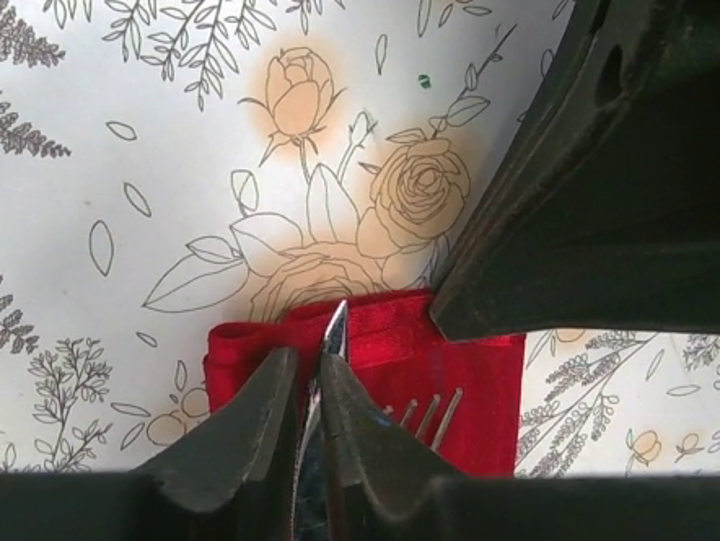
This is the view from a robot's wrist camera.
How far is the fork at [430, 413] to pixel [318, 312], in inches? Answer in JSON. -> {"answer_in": 1.6}
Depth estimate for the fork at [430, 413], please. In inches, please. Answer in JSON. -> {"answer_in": 6.6}
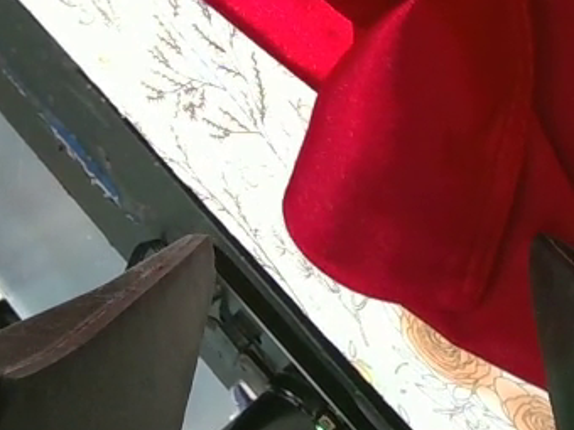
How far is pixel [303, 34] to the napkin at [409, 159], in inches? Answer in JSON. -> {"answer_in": 2.4}
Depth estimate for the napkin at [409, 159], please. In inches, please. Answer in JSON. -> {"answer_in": 5.3}
